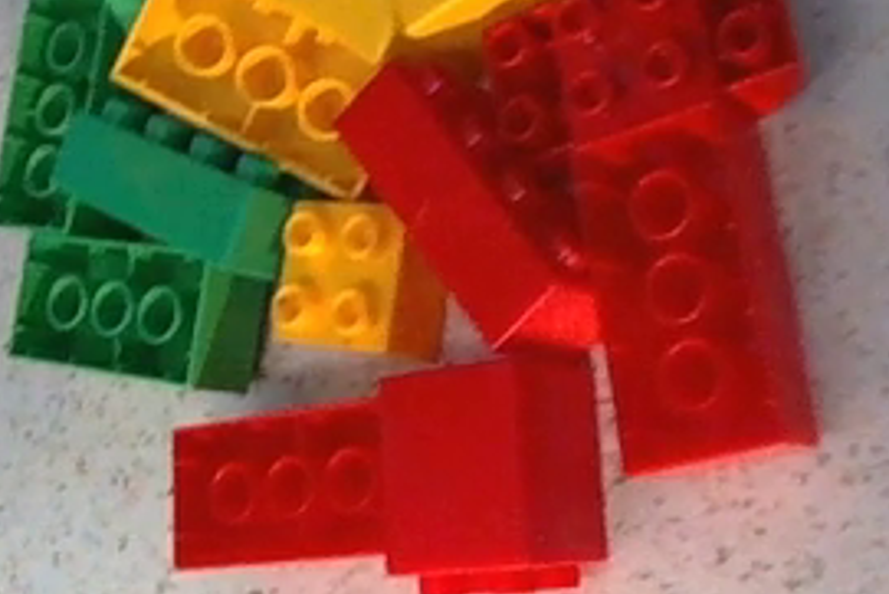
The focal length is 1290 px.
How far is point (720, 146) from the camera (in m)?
0.233
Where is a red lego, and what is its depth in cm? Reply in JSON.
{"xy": [487, 211], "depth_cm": 24.2}
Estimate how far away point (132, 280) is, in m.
0.302
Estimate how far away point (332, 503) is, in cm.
26.2
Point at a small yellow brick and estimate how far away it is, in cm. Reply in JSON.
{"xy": [362, 287], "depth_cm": 27.0}
